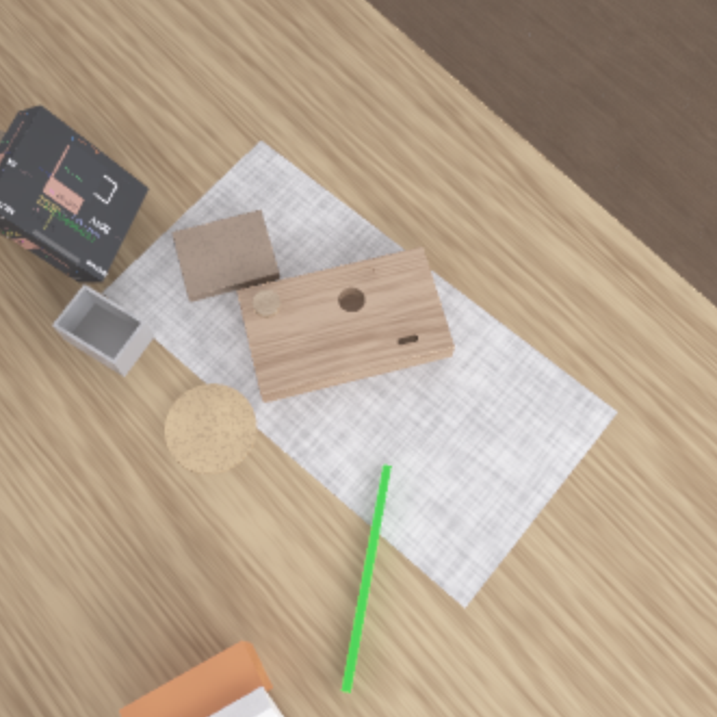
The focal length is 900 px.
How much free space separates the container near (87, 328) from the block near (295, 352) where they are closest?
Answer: 4 inches
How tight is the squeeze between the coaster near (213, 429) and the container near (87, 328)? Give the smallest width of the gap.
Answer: 2 inches
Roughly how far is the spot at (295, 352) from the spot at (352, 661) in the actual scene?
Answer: 11 inches
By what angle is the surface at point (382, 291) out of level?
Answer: 0 degrees
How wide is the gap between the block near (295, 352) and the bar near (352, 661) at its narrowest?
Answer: 3 inches
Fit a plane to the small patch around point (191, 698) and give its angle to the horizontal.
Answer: 0 degrees
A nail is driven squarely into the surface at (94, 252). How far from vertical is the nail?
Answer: 51 degrees
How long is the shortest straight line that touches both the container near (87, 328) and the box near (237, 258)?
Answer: 2 inches
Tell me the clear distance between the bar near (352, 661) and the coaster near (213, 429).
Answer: 5 inches
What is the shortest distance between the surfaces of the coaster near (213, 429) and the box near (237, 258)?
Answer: 3 inches
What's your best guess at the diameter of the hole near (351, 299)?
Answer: 1 inch
